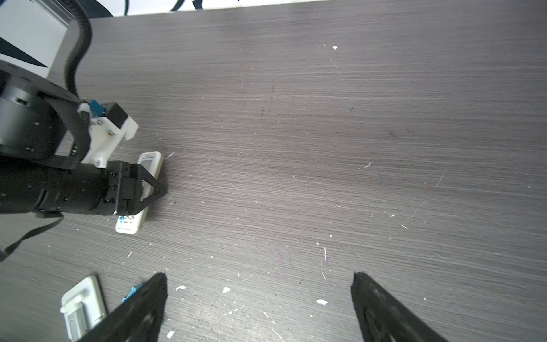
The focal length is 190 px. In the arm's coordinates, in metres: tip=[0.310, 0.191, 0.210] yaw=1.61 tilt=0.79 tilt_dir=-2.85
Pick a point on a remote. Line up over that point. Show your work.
Remote: pixel (130, 225)
Spot straight below the gripper: (293, 250)
Gap right in the image ≈ -0.253 m
Gap up in the image ≈ 0.037 m
Image right, in the arm's axes = (cos(yaw), sin(yaw)) = (cos(1.61), sin(1.61)) = (-0.039, 0.999)
Image up, in the arm's axes = (-sin(yaw), cos(yaw)) = (-0.999, -0.039)
Move = gap right · image right + gap up · image up = -0.253 · (-0.039, 0.999) + 0.037 · (-0.999, -0.039) = (-0.027, -0.254) m
New position = tip + move = (0.310, 0.191) + (-0.027, -0.254) = (0.283, -0.063) m
Length of the move = √((-0.027)² + (-0.254)²) = 0.255 m
Lined up before moving (within 0.02 m)? 0.255 ≥ 0.02, so no
